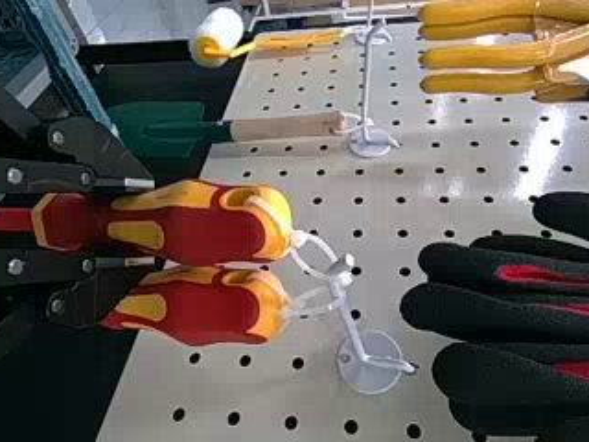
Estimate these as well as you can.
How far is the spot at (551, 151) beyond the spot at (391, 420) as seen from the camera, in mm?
93 mm

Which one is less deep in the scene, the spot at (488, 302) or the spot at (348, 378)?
The spot at (488, 302)

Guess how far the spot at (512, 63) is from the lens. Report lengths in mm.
217 mm

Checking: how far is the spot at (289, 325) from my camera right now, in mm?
227 mm

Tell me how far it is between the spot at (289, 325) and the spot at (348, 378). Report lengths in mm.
45 mm

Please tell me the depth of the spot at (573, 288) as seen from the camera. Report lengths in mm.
138 mm

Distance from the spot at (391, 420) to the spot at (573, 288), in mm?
102 mm

